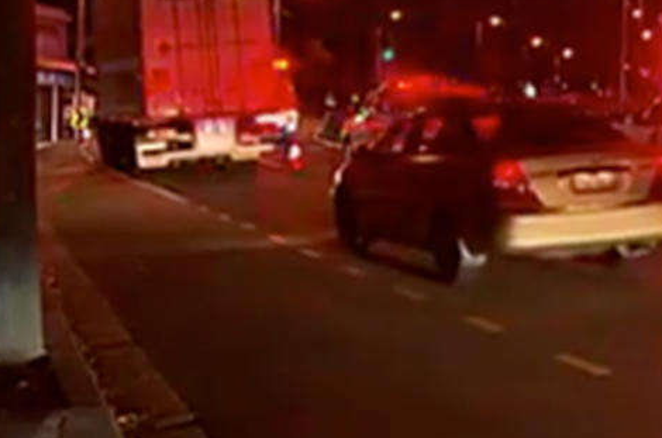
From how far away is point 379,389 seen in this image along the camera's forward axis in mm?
9265

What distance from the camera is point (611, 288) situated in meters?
13.1

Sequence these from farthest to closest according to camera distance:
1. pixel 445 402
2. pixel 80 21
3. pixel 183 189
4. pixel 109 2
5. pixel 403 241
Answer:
pixel 80 21, pixel 109 2, pixel 183 189, pixel 403 241, pixel 445 402

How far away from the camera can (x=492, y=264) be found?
14.6 metres

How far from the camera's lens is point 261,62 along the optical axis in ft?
95.9

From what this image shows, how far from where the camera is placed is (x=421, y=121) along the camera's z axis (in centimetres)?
1448

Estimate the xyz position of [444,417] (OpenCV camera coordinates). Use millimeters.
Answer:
(606, 1058, 8485)

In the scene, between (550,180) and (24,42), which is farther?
(550,180)

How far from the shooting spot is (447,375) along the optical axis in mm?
9649

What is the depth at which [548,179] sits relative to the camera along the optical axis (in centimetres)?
1291

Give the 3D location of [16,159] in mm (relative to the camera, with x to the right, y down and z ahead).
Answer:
(-1834, -348, 9336)

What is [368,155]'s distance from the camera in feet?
50.7

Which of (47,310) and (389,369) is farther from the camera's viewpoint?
(47,310)

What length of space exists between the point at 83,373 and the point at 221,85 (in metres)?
20.4

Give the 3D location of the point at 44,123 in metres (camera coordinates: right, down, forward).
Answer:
(-9.12, -3.06, 50.85)

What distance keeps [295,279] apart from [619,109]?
78.4 ft

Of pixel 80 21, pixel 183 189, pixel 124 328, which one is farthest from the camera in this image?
pixel 80 21

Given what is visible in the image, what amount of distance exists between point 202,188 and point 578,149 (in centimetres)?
1442

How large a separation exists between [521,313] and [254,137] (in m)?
18.0

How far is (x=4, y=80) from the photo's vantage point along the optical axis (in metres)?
9.27

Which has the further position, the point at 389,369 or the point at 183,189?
the point at 183,189

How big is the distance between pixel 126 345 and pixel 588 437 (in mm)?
4011

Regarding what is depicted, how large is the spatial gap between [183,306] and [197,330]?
4.00 feet
